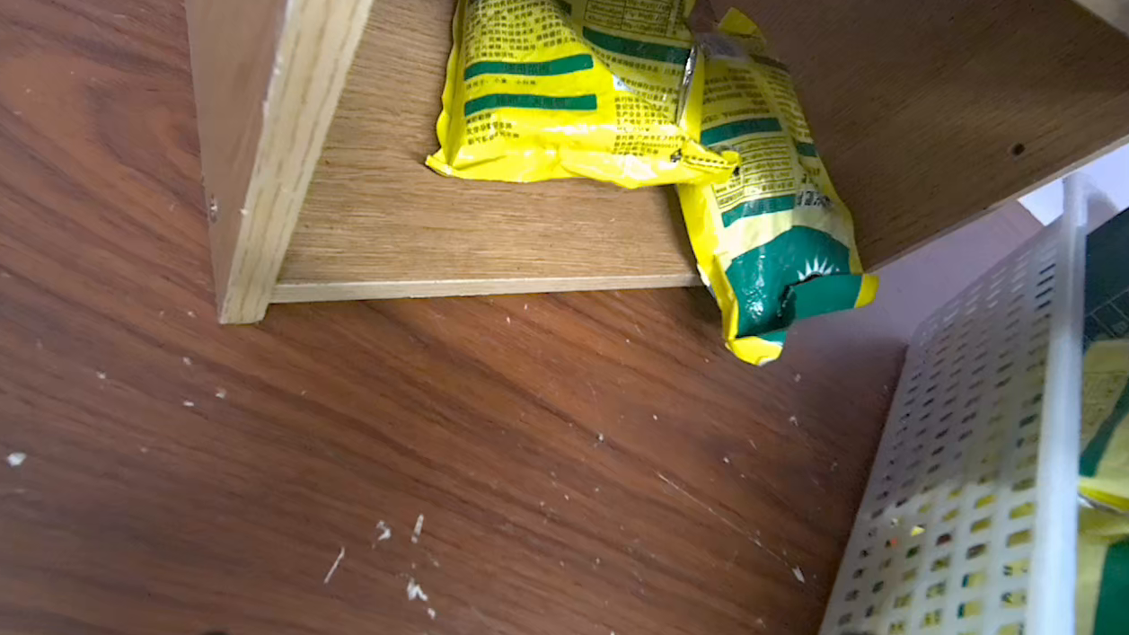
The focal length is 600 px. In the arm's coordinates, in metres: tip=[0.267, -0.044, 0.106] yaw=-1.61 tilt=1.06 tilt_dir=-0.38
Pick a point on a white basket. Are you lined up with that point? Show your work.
White basket: at (958, 560)
Spot straight below the gripper: (354, 630)
Offset right in the picture ≈ 0.168 m
Offset up in the picture ≈ 0.019 m
Picture right, in the arm's axes = (cos(yaw), sin(yaw)) = (cos(-1.61), sin(-1.61)) = (-0.039, -0.999)
Picture up, in the arm's axes = (-sin(yaw), cos(yaw)) = (0.999, -0.039)
Move = offset right · picture right + offset up · picture up = 0.168 · (-0.039, -0.999) + 0.019 · (0.999, -0.039) = (0.012, -0.169) m
Goal = tip + move = (0.267, -0.044) + (0.012, -0.169) = (0.279, -0.213) m
Length of the move = √(0.012² + (-0.169)²) = 0.169 m
Lined up (within 0.02 m)? 0.169 ≥ 0.02, so no
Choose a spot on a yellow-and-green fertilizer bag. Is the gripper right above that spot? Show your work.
Yellow-and-green fertilizer bag: at (575, 92)
Spot straight below the gripper: (354, 630)
Offset right in the picture ≈ 0.040 m
Offset up in the picture ≈ 0.157 m
Picture right, in the arm's axes = (cos(yaw), sin(yaw)) = (cos(-1.61), sin(-1.61)) = (-0.039, -0.999)
Picture up, in the arm's axes = (-sin(yaw), cos(yaw)) = (0.999, -0.039)
Move = offset right · picture right + offset up · picture up = 0.040 · (-0.039, -0.999) + 0.157 · (0.999, -0.039) = (0.155, -0.046) m
Goal = tip + move = (0.267, -0.044) + (0.155, -0.046) = (0.422, -0.090) m
Length of the move = √(0.155² + (-0.046)²) = 0.162 m
Lined up (within 0.02 m)? 0.162 ≥ 0.02, so no
